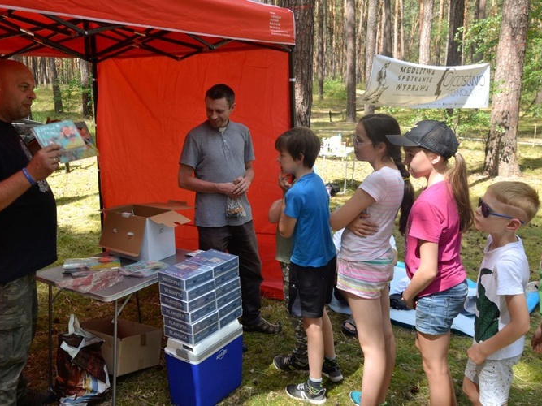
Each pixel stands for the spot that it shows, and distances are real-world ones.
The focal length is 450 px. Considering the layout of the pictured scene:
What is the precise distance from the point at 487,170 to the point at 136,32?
7.86m

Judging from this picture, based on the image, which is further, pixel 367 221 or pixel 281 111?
pixel 281 111

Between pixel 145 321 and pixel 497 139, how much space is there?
26.1 ft

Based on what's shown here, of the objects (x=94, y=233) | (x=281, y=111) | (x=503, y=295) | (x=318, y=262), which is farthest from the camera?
(x=94, y=233)

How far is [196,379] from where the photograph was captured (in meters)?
2.47

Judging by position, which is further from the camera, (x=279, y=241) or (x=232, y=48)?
(x=232, y=48)

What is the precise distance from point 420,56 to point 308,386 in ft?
57.1

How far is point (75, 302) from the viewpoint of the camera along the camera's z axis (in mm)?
4061

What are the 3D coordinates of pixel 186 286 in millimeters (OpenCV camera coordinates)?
(-453, 445, 2371)

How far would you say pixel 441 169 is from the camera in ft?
6.76

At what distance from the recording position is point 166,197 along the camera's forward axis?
446cm

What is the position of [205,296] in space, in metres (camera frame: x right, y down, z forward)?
(-0.37, 0.53, 2.50)

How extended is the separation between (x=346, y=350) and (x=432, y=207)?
1.74 metres

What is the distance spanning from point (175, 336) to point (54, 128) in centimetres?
127

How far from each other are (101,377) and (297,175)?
1663 mm

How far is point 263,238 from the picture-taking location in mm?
4171

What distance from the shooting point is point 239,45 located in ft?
12.5

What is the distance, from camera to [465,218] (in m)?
2.06

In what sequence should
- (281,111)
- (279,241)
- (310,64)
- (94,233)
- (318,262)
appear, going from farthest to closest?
(94,233) → (310,64) → (281,111) → (279,241) → (318,262)

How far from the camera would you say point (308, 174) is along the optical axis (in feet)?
7.94

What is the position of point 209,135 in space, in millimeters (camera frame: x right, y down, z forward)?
(-450, -494, 3229)

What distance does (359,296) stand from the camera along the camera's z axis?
2.22m

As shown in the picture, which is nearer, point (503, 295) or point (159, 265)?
point (503, 295)
